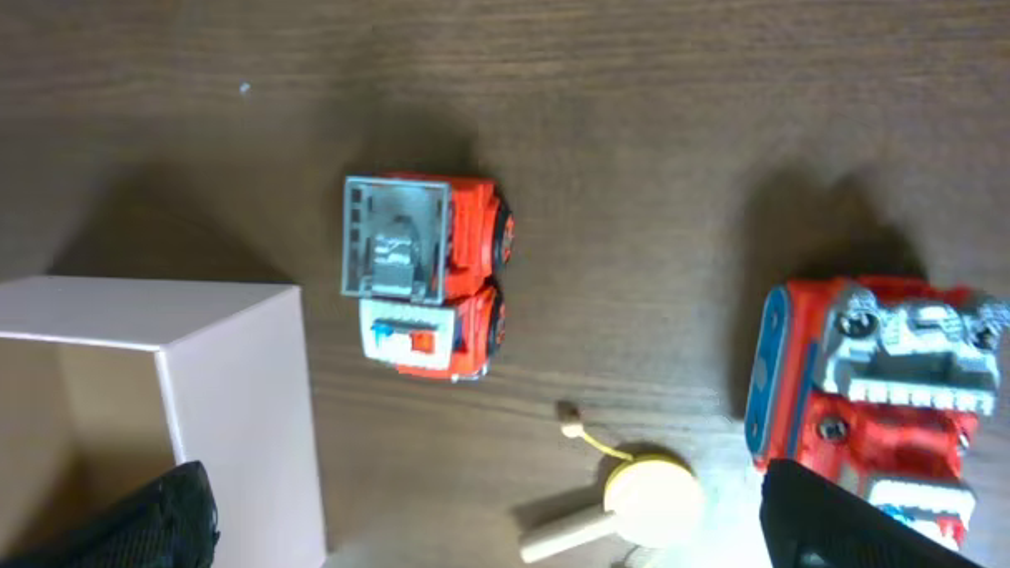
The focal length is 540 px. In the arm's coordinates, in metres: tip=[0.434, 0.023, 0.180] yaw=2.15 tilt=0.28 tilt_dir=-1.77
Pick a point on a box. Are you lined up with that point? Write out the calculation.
Box: at (122, 377)
Spot straight below the gripper: (550, 280)
Gap right in the picture ≈ -0.273 m
Gap up in the picture ≈ -0.079 m
Picture right, in the arm's axes = (cos(yaw), sin(yaw)) = (cos(2.15), sin(2.15)) = (-0.547, 0.837)
Picture up, in the arm's axes = (-sin(yaw), cos(yaw)) = (-0.837, -0.547)
Move = gap right × picture right + gap up × picture up = -0.273 × (-0.547, 0.837) + (-0.079) × (-0.837, -0.547) = (0.215, -0.185) m
New position = tip + move = (0.434, 0.023) + (0.215, -0.185) = (0.649, -0.162) m
Length of the move = √(0.215² + (-0.185)²) = 0.284 m
Lined up (within 0.02 m)? 0.284 ≥ 0.02, so no
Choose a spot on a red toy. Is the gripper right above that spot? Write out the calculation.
Red toy: at (874, 372)
Spot straight below the gripper: (550, 280)
Gap right in the picture ≈ 0.124 m
Gap up in the picture ≈ -0.015 m
Picture right, in the arm's axes = (cos(yaw), sin(yaw)) = (cos(2.15), sin(2.15)) = (-0.547, 0.837)
Picture up, in the arm's axes = (-sin(yaw), cos(yaw)) = (-0.837, -0.547)
Move = gap right × picture right + gap up × picture up = 0.124 × (-0.547, 0.837) + (-0.015) × (-0.837, -0.547) = (-0.055, 0.112) m
New position = tip + move = (0.434, 0.023) + (-0.055, 0.112) = (0.379, 0.135) m
Length of the move = √((-0.055)² + 0.112²) = 0.125 m
Lined up (within 0.02 m)? 0.125 ≥ 0.02, so no
